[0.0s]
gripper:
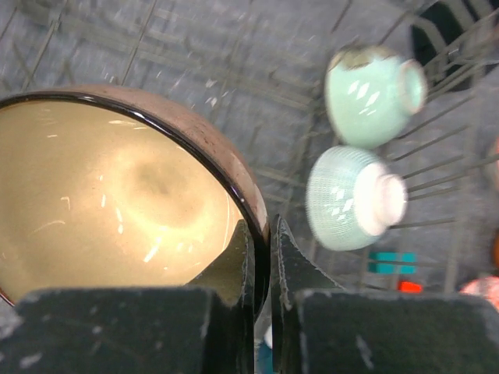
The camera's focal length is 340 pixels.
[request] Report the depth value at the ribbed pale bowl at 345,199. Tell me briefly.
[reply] 30.6 cm or so.
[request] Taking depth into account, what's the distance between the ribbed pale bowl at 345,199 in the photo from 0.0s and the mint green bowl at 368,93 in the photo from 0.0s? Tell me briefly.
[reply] ~10.7 cm
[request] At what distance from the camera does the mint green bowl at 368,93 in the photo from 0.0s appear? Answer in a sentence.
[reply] It's about 32.2 cm away.
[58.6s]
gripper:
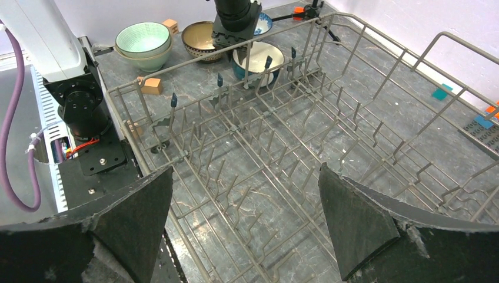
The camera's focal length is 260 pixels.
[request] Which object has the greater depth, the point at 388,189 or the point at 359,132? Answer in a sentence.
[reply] It's the point at 359,132.
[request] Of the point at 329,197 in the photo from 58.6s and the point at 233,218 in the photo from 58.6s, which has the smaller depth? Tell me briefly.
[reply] the point at 329,197 in the photo from 58.6s
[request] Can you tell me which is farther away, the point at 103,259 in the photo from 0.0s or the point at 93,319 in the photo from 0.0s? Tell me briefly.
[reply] The point at 103,259 in the photo from 0.0s, I'd say.
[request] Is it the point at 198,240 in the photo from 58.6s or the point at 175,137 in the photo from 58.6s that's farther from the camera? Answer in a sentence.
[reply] That would be the point at 175,137 in the photo from 58.6s.
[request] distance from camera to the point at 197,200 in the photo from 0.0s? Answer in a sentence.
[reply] That's 17.5 cm.
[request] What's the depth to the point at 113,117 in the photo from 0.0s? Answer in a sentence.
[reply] I'd say 15.0 cm.
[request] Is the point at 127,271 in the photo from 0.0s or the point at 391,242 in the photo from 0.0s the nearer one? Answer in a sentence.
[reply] The point at 127,271 in the photo from 0.0s is nearer the lens.
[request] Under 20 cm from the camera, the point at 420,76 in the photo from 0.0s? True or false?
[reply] False
